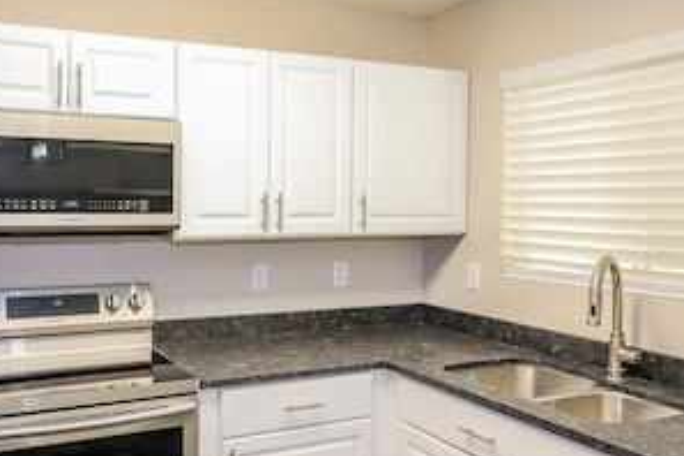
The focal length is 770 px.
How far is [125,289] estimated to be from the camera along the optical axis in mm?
2822

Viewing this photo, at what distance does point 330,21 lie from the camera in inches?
135

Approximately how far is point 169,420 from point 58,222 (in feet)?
2.34

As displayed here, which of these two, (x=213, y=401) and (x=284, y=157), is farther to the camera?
(x=284, y=157)

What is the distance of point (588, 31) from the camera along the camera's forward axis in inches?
110

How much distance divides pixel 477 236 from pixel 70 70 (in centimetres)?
175

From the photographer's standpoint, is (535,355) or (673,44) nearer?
(673,44)

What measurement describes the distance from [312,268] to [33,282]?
3.81 ft

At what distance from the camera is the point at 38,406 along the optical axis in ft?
7.07

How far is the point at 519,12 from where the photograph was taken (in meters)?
3.11

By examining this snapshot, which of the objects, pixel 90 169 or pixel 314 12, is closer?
pixel 90 169

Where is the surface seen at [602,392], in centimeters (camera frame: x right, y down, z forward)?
(84, 54, 250)

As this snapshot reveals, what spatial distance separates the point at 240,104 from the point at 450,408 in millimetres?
1309

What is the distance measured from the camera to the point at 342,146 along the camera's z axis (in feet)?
10.0

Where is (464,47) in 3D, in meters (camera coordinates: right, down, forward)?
(0.52, -0.77, 3.42)

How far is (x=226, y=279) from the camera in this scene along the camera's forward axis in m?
3.17

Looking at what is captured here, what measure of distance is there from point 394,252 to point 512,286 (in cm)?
66

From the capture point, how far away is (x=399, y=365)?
272 cm

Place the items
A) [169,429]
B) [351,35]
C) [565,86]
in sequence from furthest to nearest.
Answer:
[351,35] → [565,86] → [169,429]

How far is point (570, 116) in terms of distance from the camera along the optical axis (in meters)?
2.89

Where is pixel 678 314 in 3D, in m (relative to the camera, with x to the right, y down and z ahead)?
(1.06, 0.28, 2.46)

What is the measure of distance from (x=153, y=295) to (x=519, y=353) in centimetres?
143

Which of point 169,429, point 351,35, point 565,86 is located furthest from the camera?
point 351,35
